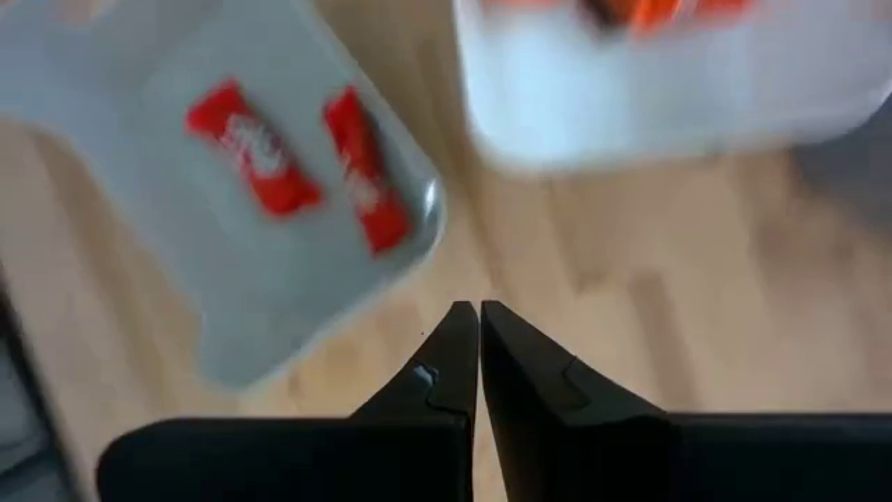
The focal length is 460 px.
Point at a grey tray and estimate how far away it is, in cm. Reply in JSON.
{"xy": [103, 82], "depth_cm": 24.2}
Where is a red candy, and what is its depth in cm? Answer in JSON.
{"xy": [225, 120], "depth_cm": 24.5}
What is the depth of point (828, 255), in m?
0.220
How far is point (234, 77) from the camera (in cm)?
25.8
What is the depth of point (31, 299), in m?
0.306
